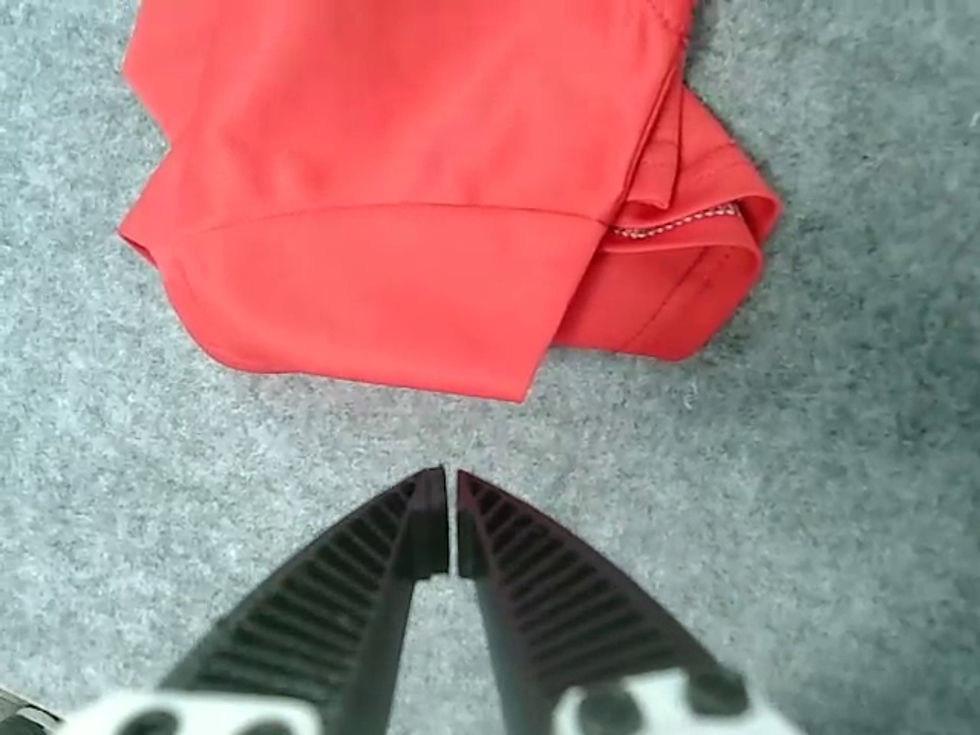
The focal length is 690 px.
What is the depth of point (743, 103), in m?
0.200
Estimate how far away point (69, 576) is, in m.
0.249
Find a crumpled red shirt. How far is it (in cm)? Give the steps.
Location: (415, 184)
Opposite edges: (137, 201), (777, 201)
Size in the image = 777 - 137 = 640 px
Physical size: about 18.6 cm
Distance = focal length * physical size / size in the image = 690 * 18.6 / 640 = 20.1 cm
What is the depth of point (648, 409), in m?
0.210
